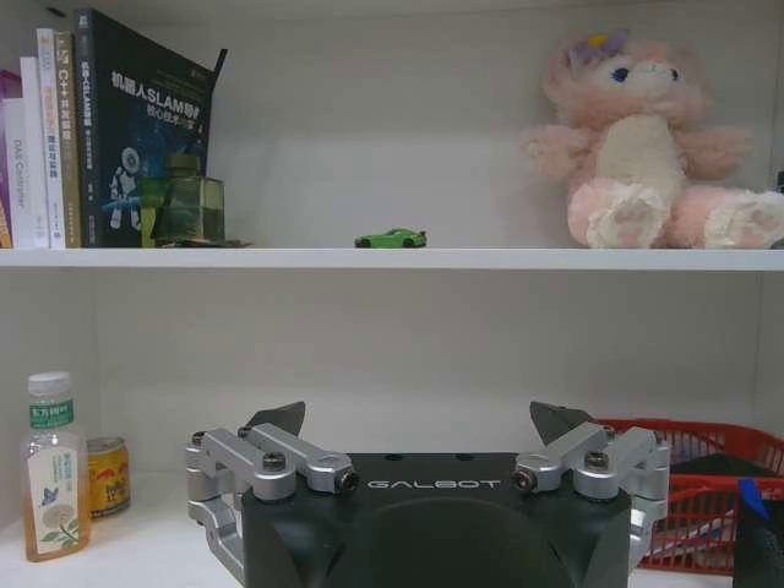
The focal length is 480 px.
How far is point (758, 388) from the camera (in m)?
0.639
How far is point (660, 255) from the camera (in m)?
0.421
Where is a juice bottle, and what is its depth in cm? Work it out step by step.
Position in the image: (52, 472)
Edges: (50, 373), (59, 556)
Span in pixels = sqrt((59 - 50)^2 + (556 - 373)^2) = 183 px
Real span: about 20.8 cm
Depth = focal length * real span / span in pixels = 480 * 20.8 / 183 = 54.6 cm
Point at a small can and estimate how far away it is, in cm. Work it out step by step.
Position in the image: (108, 474)
Edges: (108, 438), (110, 514)
Span in pixels = sqrt((110 - 108)^2 + (514 - 438)^2) = 76 px
Real span: about 9.6 cm
Depth = focal length * real span / span in pixels = 480 * 9.6 / 76 = 60.6 cm
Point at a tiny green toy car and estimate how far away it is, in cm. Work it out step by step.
Position in the image: (392, 239)
Edges: (357, 238), (426, 238)
Span in pixels = 426 - 357 = 69 px
Real span: about 7.9 cm
Depth = focal length * real span / span in pixels = 480 * 7.9 / 69 = 55.0 cm
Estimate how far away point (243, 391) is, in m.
0.730
